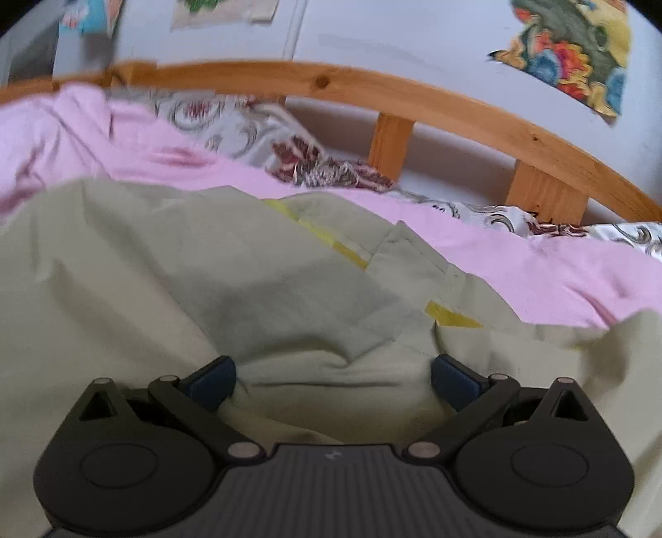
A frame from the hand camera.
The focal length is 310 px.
[INFO] spatial distance the surface at (519, 413) to the surface at (217, 286): 13 centimeters
[INFO] spatial distance the surface at (429, 236) to the surface at (407, 94): 19 centimeters
[INFO] direct distance the surface at (576, 260)–the surface at (539, 293): 8 centimeters
[INFO] d_depth(the surface at (342, 106), the surface at (539, 293)): 16 centimeters
[INFO] farther from lens, the surface at (429, 236) or the surface at (217, 286): the surface at (429, 236)
